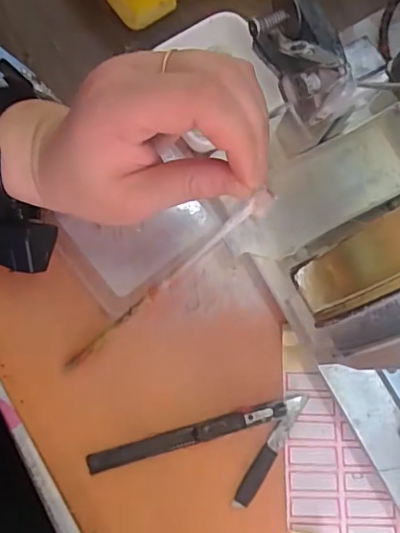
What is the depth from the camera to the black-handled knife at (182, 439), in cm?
33.4
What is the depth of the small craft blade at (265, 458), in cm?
33.4
